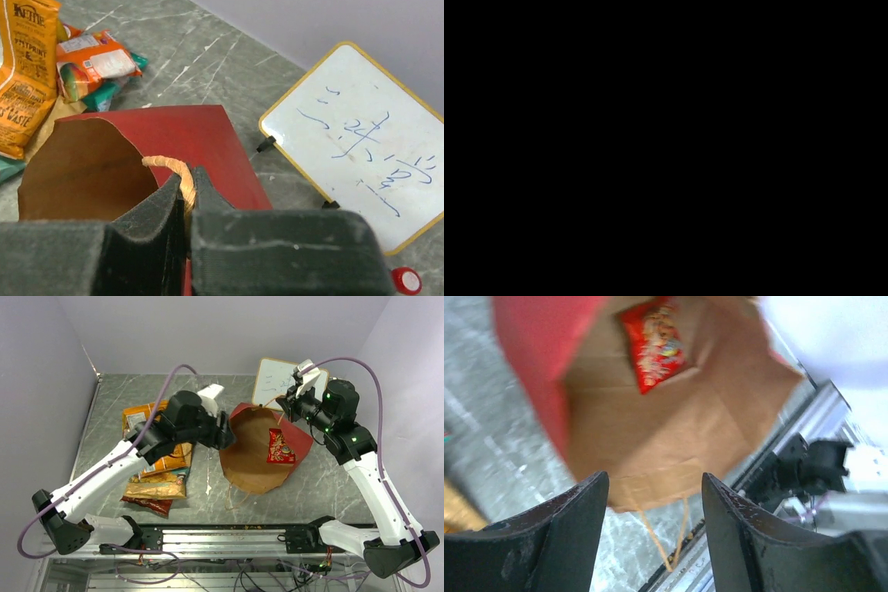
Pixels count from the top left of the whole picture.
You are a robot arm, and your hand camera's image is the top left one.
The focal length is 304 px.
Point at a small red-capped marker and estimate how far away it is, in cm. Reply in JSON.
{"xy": [406, 280], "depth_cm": 40.2}
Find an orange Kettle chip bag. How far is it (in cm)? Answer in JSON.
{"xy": [5, 59], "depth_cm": 50.7}
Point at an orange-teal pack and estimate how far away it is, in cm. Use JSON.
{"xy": [98, 66], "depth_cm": 50.8}
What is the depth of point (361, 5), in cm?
49.4
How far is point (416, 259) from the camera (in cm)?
49.1
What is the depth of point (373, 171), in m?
0.48
